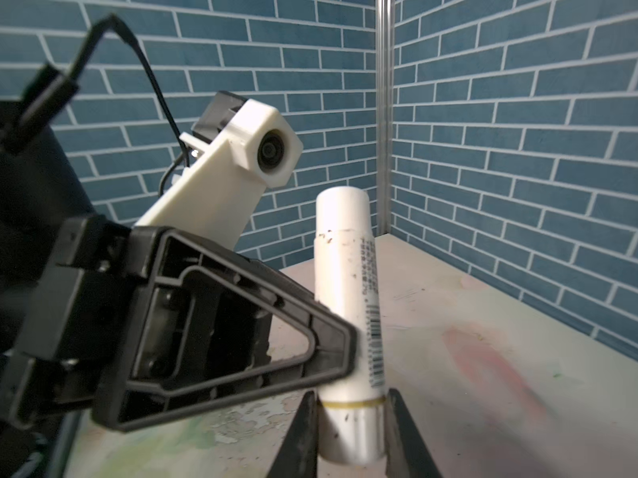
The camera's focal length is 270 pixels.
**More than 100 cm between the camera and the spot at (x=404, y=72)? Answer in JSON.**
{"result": false}

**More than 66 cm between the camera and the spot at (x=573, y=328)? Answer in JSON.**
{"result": false}

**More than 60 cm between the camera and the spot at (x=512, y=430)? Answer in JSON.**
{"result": false}

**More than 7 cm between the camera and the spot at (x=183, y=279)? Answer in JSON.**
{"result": true}

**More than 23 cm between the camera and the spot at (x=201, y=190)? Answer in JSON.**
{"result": false}

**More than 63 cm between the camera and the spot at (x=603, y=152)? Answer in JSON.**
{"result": false}

